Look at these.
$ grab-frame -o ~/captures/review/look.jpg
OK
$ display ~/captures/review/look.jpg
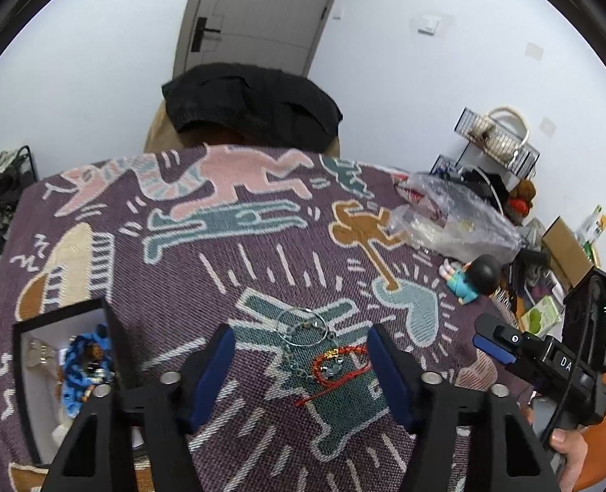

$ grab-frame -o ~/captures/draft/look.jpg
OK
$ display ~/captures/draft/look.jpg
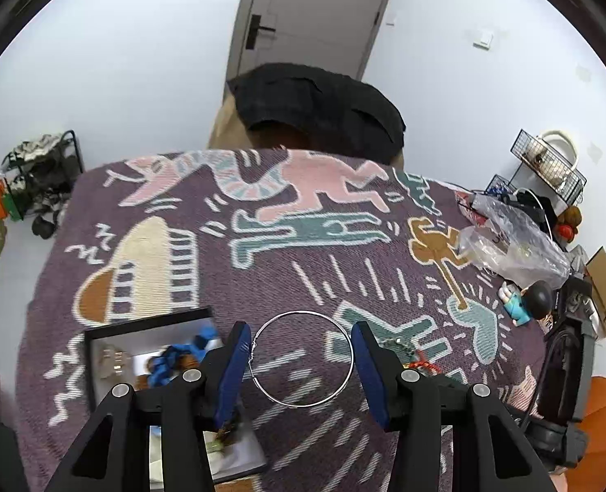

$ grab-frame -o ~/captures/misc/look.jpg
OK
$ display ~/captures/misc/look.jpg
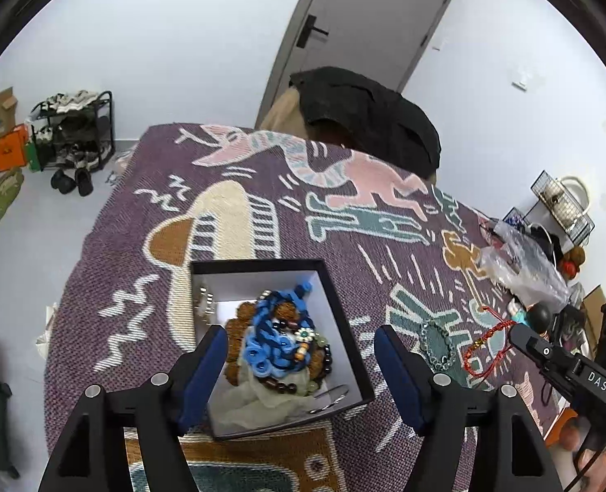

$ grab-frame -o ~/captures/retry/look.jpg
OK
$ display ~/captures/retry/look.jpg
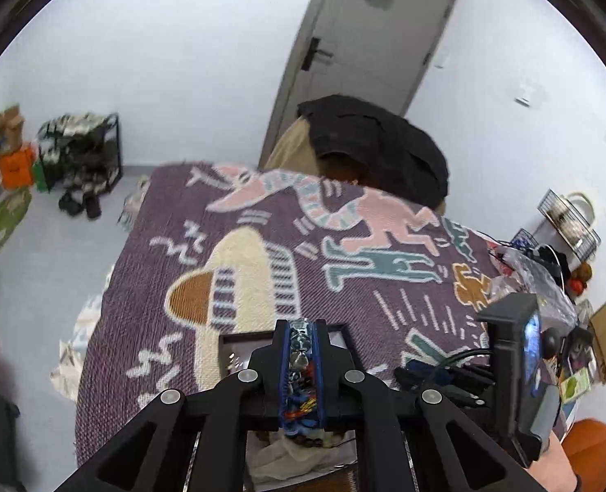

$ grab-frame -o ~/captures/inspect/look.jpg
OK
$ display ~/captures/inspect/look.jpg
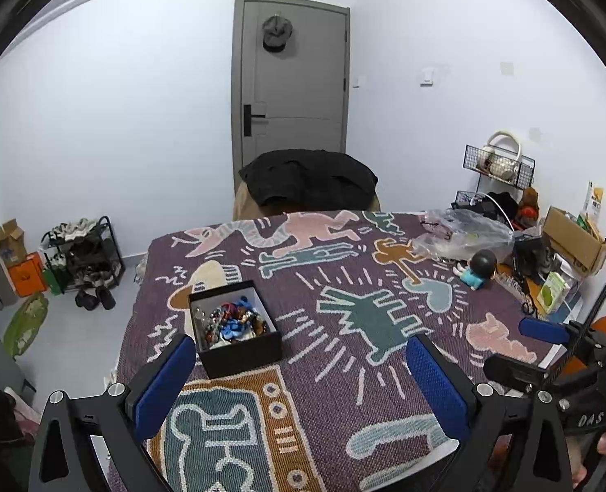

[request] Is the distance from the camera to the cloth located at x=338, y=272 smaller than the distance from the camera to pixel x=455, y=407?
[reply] no
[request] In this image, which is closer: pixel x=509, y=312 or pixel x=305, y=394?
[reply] The closer one is pixel x=305, y=394.
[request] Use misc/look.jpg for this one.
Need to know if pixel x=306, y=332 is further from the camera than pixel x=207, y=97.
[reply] no
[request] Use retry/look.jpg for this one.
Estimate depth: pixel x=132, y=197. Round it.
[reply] 34 cm.
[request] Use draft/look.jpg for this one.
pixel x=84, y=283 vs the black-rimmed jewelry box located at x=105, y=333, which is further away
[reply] Probably pixel x=84, y=283.
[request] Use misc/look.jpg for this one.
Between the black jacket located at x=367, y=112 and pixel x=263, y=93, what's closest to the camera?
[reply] The black jacket located at x=367, y=112 is closer.
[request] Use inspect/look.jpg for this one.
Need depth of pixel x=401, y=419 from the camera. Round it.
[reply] That's 23 cm.
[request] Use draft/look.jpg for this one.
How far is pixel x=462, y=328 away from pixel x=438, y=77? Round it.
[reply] Estimated: 120 cm.
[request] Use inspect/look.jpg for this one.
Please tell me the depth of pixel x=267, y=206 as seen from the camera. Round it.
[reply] About 82 cm.
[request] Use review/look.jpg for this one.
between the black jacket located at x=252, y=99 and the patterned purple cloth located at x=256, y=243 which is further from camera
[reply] The black jacket lies farther out.
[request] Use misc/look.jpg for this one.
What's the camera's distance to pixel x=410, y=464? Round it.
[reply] Pixel x=410, y=464 sits about 15 cm away.
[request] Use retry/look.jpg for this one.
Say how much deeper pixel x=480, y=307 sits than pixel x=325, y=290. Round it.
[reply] Pixel x=480, y=307 is farther by 8 cm.
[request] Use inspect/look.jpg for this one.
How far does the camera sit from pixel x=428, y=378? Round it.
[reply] Somewhere near 8 cm.
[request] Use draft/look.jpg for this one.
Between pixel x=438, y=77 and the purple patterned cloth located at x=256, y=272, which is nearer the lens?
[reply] It's the purple patterned cloth located at x=256, y=272.
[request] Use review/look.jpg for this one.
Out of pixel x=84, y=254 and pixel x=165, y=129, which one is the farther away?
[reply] Looks like pixel x=165, y=129.
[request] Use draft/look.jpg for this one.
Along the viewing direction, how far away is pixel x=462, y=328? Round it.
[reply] It's about 27 cm away.
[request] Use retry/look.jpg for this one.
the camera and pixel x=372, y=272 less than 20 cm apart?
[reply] no
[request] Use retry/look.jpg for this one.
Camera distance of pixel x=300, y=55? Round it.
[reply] Maybe 118 cm.
